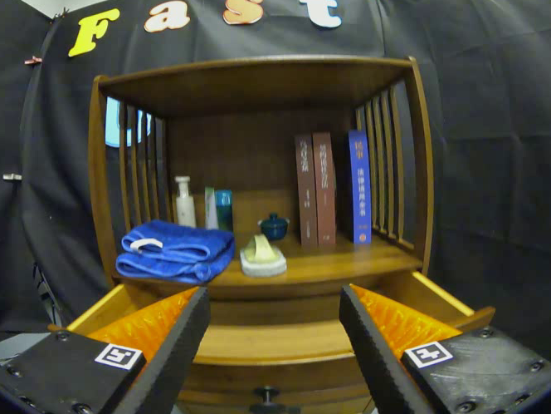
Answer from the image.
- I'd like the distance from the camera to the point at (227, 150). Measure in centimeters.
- It's about 68.7cm away.
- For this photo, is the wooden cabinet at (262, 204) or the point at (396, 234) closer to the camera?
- It looks like the point at (396, 234) is nearer.
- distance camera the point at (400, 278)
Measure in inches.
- About 16.7in.
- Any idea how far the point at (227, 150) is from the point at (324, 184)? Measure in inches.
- Straight line: 11.4in.
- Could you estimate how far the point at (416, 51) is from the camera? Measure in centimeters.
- The camera is 85.4cm from the point at (416, 51).
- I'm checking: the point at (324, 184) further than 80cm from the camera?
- no
